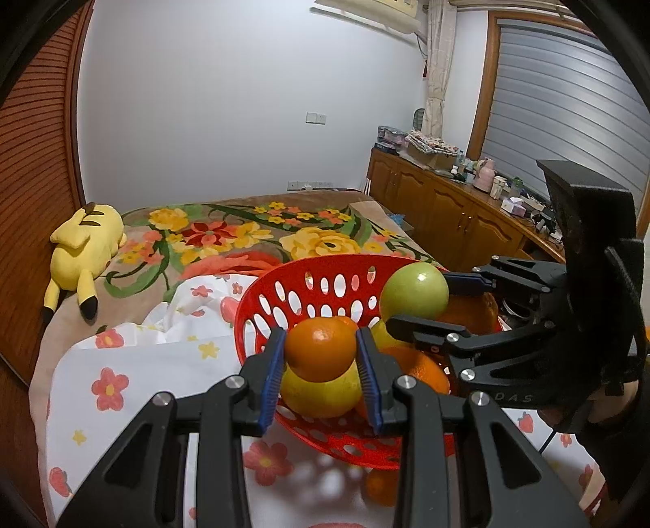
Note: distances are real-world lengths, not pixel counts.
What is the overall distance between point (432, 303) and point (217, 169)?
77.80 inches

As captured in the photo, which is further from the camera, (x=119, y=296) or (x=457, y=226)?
(x=457, y=226)

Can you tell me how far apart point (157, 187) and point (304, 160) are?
4.116 ft

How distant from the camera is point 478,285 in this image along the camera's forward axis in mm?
166

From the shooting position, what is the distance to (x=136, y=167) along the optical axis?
54.78 inches

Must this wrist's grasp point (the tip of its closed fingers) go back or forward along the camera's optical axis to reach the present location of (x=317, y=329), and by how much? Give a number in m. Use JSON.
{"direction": "back", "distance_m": 0.020}

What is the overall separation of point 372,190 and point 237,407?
2363 millimetres

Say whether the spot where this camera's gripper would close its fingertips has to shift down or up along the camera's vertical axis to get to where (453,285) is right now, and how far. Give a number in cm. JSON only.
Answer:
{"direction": "up", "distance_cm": 2.2}

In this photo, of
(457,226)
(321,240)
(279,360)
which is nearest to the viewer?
(279,360)

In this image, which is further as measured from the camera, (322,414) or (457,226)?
(457,226)

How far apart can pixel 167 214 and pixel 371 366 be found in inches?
48.28

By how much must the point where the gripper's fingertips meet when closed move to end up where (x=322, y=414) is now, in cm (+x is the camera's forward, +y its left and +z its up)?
(1.9, 0.0, -6.4)

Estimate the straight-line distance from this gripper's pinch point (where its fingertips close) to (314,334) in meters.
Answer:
0.023

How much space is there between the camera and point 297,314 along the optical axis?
0.861 ft

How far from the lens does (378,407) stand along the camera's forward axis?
0.071 metres

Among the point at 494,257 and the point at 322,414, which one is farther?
the point at 494,257

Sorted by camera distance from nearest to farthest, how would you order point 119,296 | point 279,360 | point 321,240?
point 279,360 → point 119,296 → point 321,240

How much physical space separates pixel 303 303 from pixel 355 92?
2.138 m

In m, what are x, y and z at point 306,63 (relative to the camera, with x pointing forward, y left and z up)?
(1.432, 0.124, 1.581)

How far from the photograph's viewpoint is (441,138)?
1.800 m

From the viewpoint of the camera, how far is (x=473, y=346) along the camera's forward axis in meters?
0.111

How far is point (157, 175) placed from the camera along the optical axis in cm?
151.4

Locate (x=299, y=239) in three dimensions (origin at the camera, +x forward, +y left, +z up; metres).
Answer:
(1.028, 0.099, 0.121)

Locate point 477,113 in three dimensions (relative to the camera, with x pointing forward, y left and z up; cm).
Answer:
(138.9, -121.4, 121.7)

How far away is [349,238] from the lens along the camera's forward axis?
3.595 feet

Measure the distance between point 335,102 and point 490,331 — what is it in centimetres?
211.5

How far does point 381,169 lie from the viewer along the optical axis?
2.054 meters
